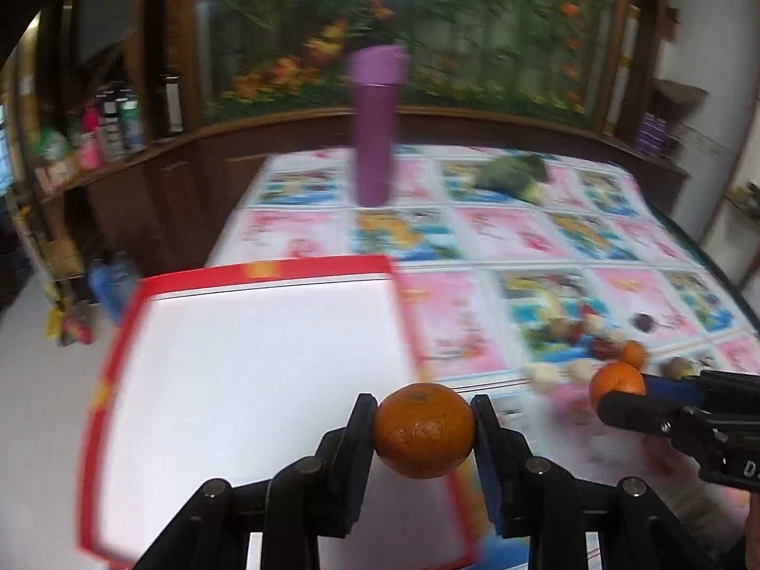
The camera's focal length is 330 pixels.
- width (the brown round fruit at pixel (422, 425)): 1.4 inches.
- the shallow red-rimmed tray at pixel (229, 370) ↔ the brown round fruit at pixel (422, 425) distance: 7.3 inches.
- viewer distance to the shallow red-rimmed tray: 8.6 inches.
